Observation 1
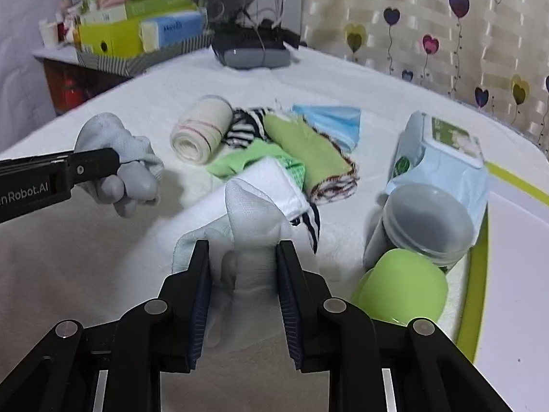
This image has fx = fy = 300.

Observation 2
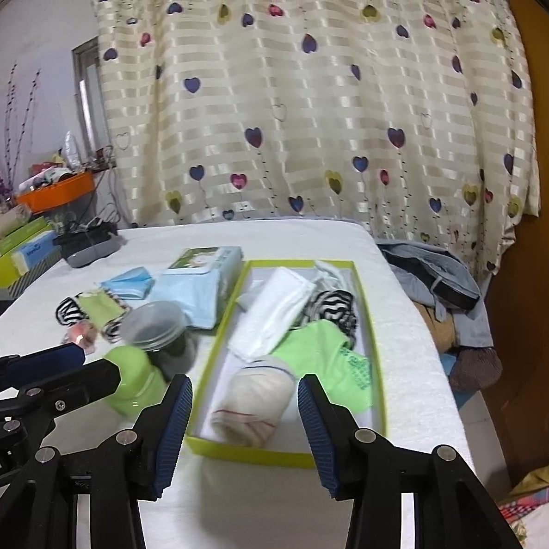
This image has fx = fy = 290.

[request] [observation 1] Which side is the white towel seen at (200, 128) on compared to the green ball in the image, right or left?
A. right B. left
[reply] B
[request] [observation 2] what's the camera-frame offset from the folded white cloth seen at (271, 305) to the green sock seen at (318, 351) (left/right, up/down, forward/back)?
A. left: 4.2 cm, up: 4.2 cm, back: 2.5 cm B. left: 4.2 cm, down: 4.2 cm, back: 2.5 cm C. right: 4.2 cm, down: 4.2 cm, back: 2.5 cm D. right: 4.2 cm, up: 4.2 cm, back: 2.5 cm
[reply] C
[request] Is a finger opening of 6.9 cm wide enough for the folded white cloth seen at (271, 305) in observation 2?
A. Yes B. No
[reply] A
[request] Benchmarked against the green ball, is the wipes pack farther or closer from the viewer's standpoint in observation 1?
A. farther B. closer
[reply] A
